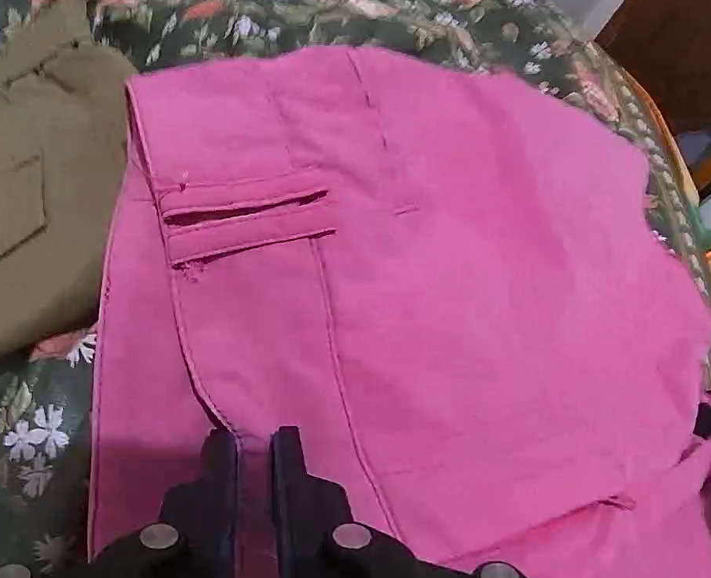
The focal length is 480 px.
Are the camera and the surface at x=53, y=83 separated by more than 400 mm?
no

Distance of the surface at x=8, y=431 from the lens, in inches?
4.6 in

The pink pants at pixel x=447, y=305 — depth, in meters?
0.145 m

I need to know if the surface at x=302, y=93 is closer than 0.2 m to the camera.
yes

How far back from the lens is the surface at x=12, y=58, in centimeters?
18.9 cm

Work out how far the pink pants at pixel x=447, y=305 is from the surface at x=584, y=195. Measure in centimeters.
11.9 cm

